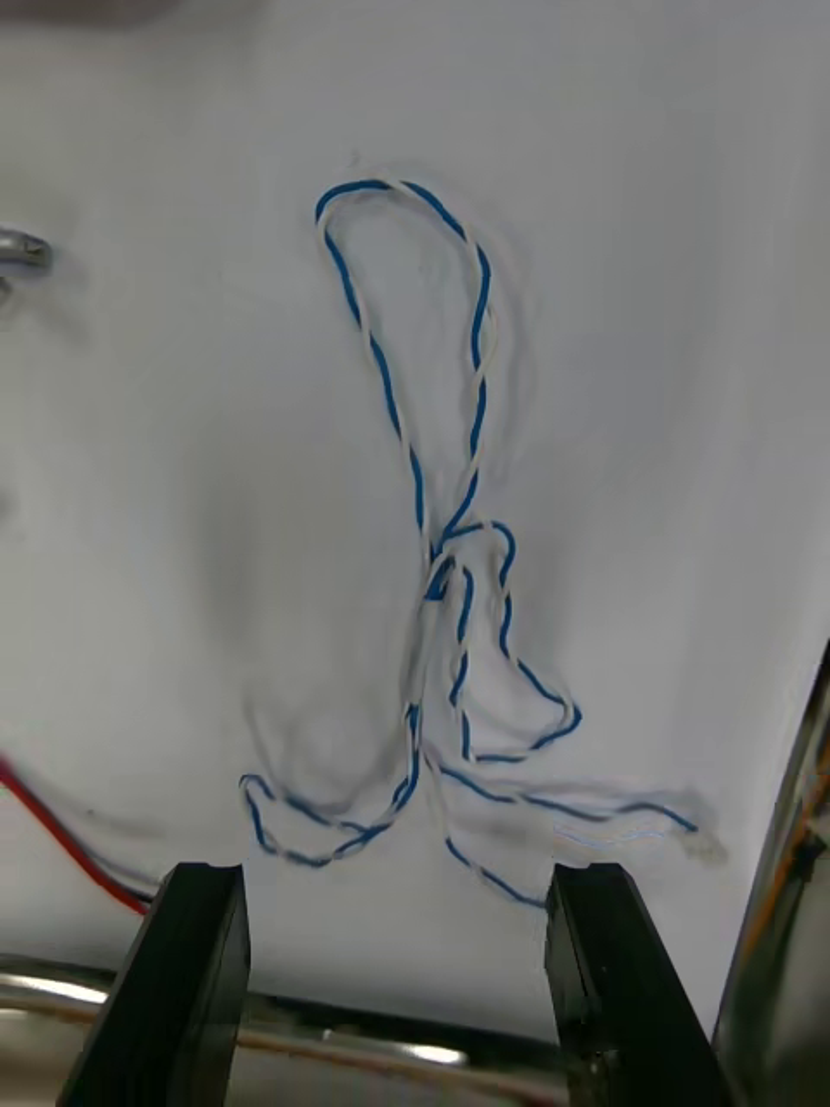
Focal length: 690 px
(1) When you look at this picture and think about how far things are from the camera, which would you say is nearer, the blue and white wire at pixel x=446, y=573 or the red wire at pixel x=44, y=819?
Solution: The blue and white wire
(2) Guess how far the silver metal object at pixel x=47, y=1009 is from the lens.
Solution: Around 16.1 centimeters
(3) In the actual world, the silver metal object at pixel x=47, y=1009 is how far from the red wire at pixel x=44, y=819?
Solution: Around 4.8 centimeters
